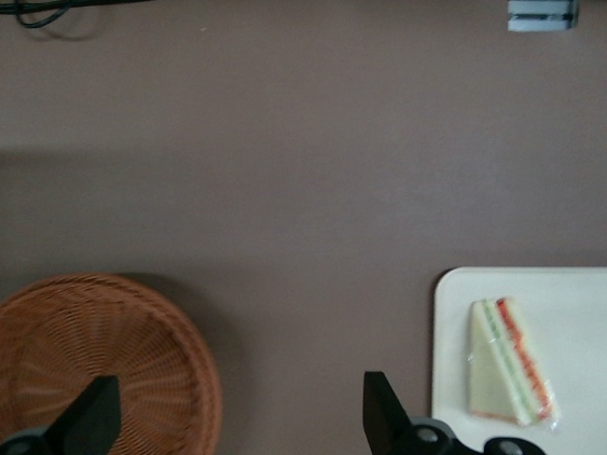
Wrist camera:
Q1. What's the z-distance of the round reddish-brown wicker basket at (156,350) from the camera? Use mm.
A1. It's roughly 493 mm from the lens.

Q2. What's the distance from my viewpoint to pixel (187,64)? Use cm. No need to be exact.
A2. About 51 cm from the camera.

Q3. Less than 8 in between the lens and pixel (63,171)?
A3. nope

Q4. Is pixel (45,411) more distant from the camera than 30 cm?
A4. yep

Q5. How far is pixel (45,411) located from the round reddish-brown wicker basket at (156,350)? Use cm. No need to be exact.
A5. Around 15 cm, point to point.

